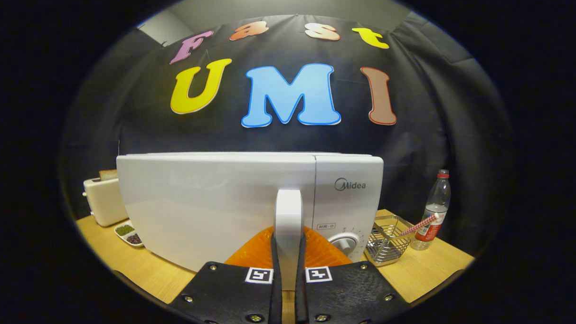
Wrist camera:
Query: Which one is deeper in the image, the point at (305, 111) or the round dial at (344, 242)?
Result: point at (305, 111)
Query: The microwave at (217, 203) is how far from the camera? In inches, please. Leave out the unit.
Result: 5
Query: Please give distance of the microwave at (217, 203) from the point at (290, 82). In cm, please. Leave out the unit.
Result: 53
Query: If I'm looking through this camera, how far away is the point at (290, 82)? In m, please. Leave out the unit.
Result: 0.50
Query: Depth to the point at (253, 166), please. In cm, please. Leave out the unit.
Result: 13
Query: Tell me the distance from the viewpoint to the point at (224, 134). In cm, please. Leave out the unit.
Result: 53
